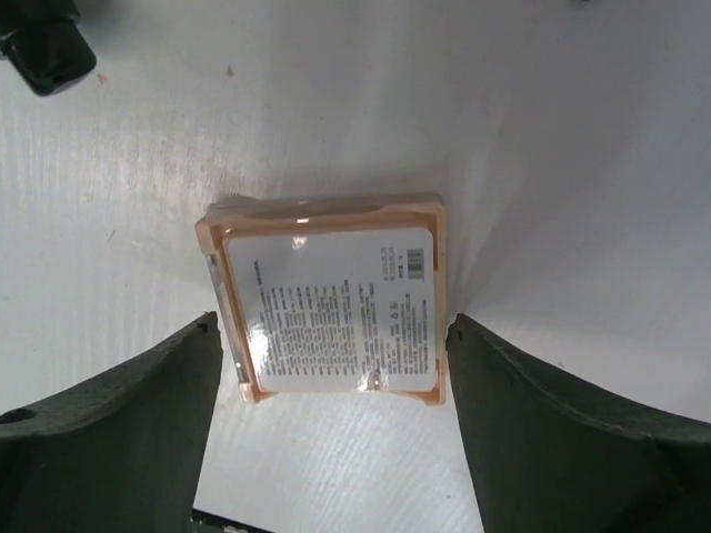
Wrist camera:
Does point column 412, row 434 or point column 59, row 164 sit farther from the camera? Of point column 412, row 434 and point column 59, row 164, the camera is farther from point column 412, row 434.
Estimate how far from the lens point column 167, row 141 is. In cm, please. From where the picture was taken, point column 167, row 141 is about 13.3cm away.
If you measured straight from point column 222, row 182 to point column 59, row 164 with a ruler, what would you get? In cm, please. Straight-line distance, point column 222, row 182 to point column 59, row 164: 5.0cm.
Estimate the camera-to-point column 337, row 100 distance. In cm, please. The estimated depth of point column 337, row 100 from the camera is 12.5cm.
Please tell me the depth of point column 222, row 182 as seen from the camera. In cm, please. Seen from the camera, point column 222, row 182 lies at a depth of 13.8cm.
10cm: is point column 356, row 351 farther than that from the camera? Yes
